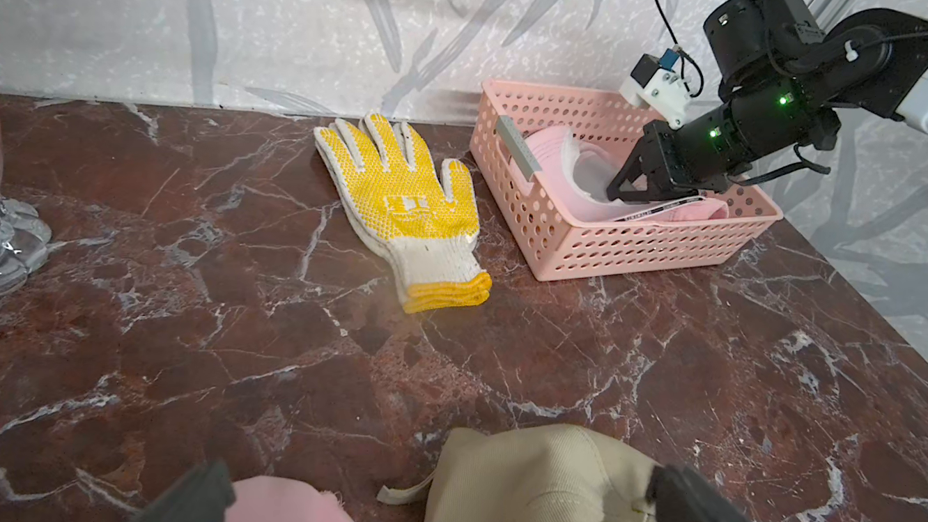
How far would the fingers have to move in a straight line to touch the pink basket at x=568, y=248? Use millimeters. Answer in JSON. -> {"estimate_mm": 337}
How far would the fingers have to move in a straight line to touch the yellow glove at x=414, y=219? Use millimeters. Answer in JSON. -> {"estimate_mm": 345}
